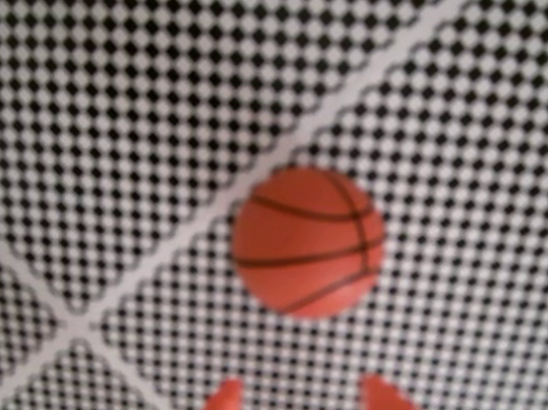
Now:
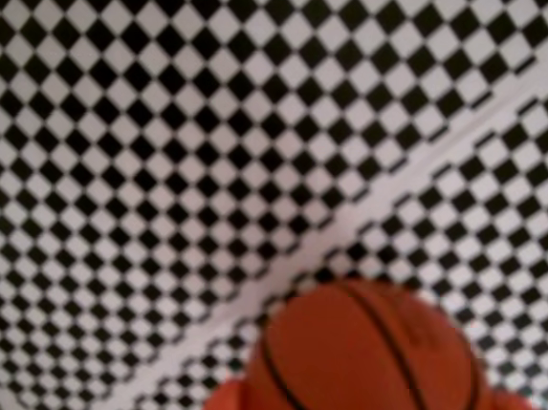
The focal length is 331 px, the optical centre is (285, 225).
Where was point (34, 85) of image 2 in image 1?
[84, 53]
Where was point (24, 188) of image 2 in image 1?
[71, 122]
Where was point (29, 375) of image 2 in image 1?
[60, 266]
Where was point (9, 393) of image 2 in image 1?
[42, 281]
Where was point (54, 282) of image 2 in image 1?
[86, 190]
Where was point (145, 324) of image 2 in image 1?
[148, 222]
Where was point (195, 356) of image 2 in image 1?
[182, 247]
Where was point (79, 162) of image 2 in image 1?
[110, 104]
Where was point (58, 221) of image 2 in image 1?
[93, 145]
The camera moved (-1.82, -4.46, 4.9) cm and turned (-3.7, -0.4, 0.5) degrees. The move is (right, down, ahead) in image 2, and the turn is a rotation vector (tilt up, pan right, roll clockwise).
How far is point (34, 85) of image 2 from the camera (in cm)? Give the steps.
Match in image 1: (84, 53)
Lens distortion: small
Corrected for the turn = (84, 53) rotated by (3.7, 0.4, -0.5) degrees = (78, 28)
Parallax in y = 28 − 85 = -57 px
Pixels from centre = 28 − 225 = -197 px
Depth = (focal length × move down − pixels from centre × move ahead) ÷ parallax = (331 × (-4.46) − (-197) × 4.9) ÷ (-57) = (-1476.26 − (-965.3)) ÷ (-57) = -510.96 ÷ (-57) = 9.0 cm
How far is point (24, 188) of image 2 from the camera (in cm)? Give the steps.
Match in image 1: (71, 122)
Lens distortion: small
Corrected for the turn = (71, 122) rotated by (3.7, 0.4, -0.5) degrees = (69, 100)
Parallax in y = 100 − 188 = -88 px
Pixels from centre = 100 − 225 = -125 px
Depth = (focal length × move down − pixels from centre × move ahead) ÷ parallax = (331 × (-4.46) − (-125) × 4.9) ÷ (-88) = (-1476.26 − (-612.5)) ÷ (-88) = -863.76 ÷ (-88) = 9.8 cm
